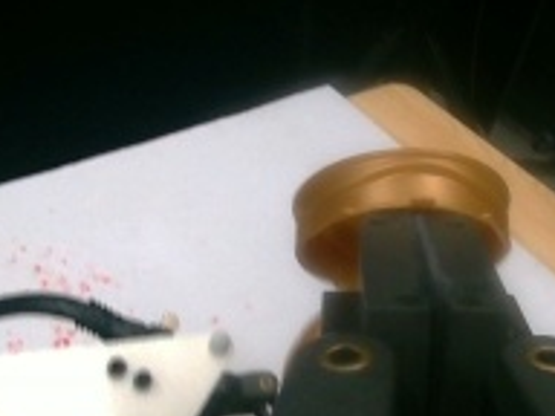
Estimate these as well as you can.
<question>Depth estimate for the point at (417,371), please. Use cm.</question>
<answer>I'd estimate 7.9 cm.</answer>
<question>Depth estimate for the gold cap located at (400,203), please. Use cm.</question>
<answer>I'd estimate 10.9 cm.</answer>
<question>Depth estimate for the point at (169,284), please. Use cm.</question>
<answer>I'd estimate 43.0 cm.</answer>
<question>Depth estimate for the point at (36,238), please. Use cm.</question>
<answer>I'd estimate 45.7 cm.</answer>
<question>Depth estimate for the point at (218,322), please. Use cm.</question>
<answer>I'd estimate 40.7 cm.</answer>
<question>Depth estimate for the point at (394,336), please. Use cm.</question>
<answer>I'd estimate 7.8 cm.</answer>
